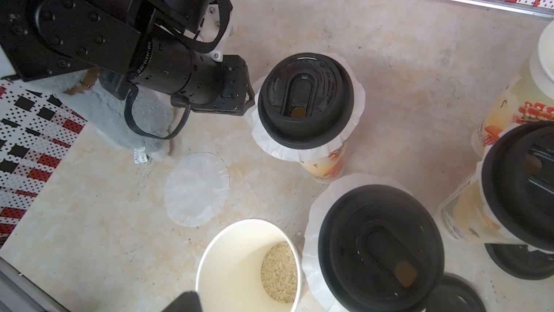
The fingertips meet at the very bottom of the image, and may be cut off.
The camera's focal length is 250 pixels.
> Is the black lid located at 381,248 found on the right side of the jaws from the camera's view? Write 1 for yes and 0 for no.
1
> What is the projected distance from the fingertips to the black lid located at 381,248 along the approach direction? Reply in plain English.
Looking down the gripper's axis, the fingertips are behind the black lid located at 381,248 by 2.6 inches.
